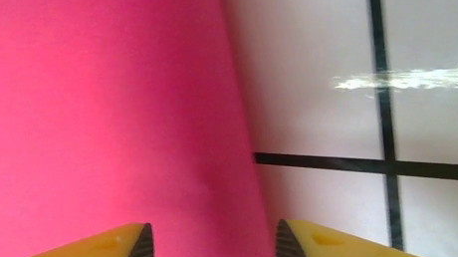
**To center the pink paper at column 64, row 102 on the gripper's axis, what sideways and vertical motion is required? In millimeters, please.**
Left by 41 millimeters / up by 24 millimeters.

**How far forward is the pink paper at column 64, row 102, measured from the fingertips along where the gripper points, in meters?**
0.026 meters.

